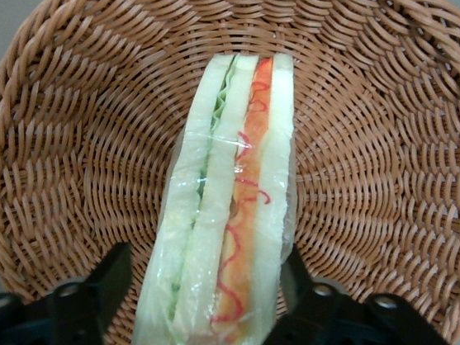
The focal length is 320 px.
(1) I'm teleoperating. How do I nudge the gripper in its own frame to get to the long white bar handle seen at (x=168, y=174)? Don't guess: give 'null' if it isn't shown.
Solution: null
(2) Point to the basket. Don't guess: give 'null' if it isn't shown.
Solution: (x=64, y=154)
